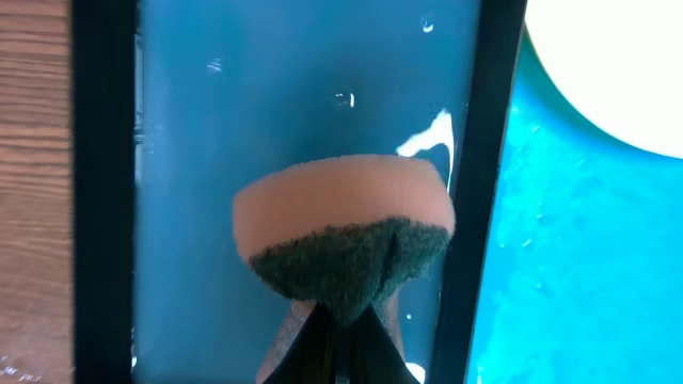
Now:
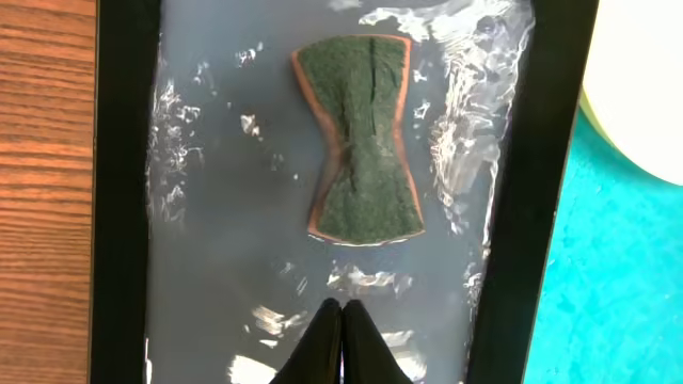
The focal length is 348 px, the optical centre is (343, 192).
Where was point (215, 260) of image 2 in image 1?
[188, 230]
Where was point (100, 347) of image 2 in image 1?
[81, 296]
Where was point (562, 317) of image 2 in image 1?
[538, 298]
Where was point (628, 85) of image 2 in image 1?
[603, 47]
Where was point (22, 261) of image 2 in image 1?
[41, 227]
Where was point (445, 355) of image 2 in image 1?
[409, 333]
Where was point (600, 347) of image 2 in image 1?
[587, 337]
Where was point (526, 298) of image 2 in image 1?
[473, 272]
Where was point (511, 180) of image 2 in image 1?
[469, 153]
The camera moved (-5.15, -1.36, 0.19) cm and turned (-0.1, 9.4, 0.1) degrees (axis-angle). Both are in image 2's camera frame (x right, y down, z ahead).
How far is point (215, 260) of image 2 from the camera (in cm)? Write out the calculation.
In image 1: (188, 230)
Lens distortion: small
Without the rotation = (188, 230) rotated by (0.1, -9.4, -0.1) degrees = (114, 233)
Parallax in x = 114 − 215 = -101 px
Pixels from centre = 114 − 343 = -229 px
Depth = (focal length × move right − pixels from centre × move ahead) / parallax = (348 × (-5.15) − (-229) × 0.19) / (-101) = (-1792.2 − (-43.51)) / (-101) = -1748.69 / (-101) = 17.3 cm
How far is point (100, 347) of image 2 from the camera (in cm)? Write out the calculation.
In image 1: (81, 296)
Lens distortion: small
Without the rotation = (81, 296) rotated by (0.1, -9.4, -0.1) degrees = (-22, 312)
Parallax in x = -22 − 100 = -122 px
Pixels from centre = -22 − 343 = -365 px
Depth = (focal length × move right − pixels from centre × move ahead) / parallax = (348 × (-5.15) − (-365) × 0.19) / (-122) = (-1792.2 − (-69.35)) / (-122) = -1722.85 / (-122) = 14.1 cm
